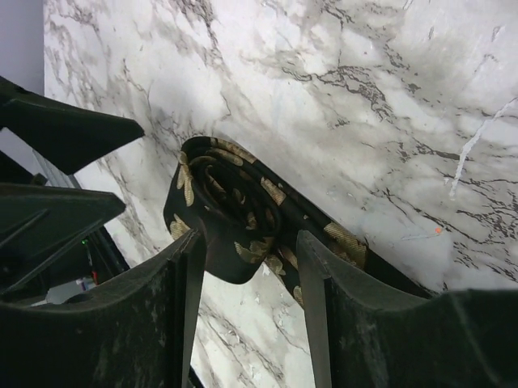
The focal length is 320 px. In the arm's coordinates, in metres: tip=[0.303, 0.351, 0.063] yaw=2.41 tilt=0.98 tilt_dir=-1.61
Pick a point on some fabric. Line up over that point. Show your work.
Fabric: pixel (225, 194)
Going straight down, the gripper lands at: (303, 220)
Offset right in the picture ≈ -0.040 m
Offset up in the picture ≈ 0.014 m
Picture right, in the arm's axes = (cos(yaw), sin(yaw)) = (cos(2.41), sin(2.41)) = (-0.744, 0.668)
Picture up, in the arm's axes = (-sin(yaw), cos(yaw)) = (-0.668, -0.744)
Move = offset right * picture right + offset up * picture up = -0.040 * (-0.744, 0.668) + 0.014 * (-0.668, -0.744) = (0.020, -0.037) m
Goal = tip + move = (0.303, 0.351) + (0.020, -0.037) = (0.323, 0.314) m
Length of the move = sqrt(0.020^2 + (-0.037)^2) = 0.042 m
Lined up already (within 0.02 m)? 0.042 >= 0.02, so no
